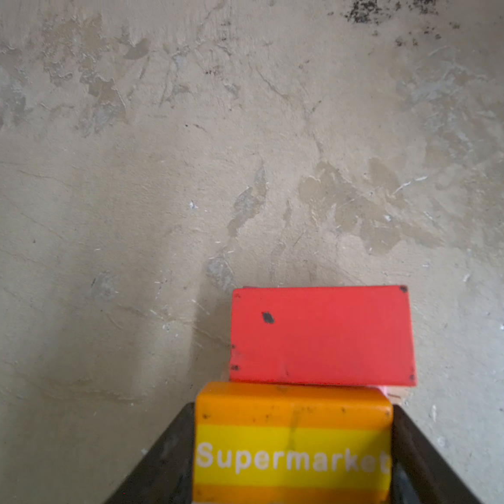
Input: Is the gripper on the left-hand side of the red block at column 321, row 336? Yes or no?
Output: Yes
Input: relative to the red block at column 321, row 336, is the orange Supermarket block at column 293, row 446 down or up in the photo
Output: Down
